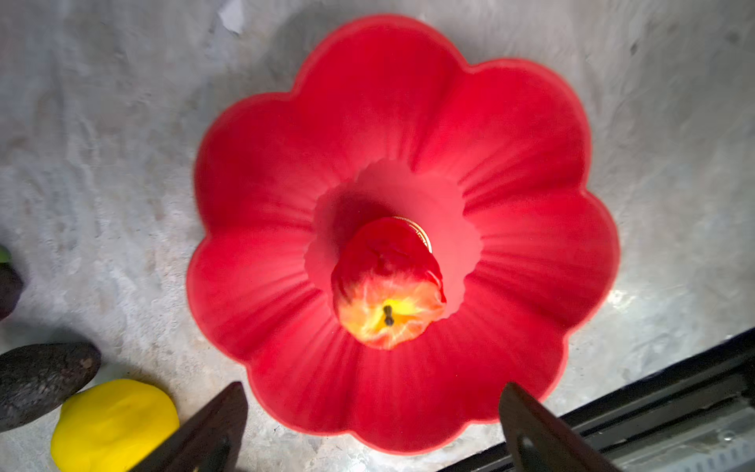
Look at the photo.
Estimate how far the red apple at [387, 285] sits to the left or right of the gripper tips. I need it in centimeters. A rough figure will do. 1 cm right
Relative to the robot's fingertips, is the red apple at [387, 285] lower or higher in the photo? higher
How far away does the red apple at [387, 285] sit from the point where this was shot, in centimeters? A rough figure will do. 14 cm
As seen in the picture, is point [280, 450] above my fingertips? no
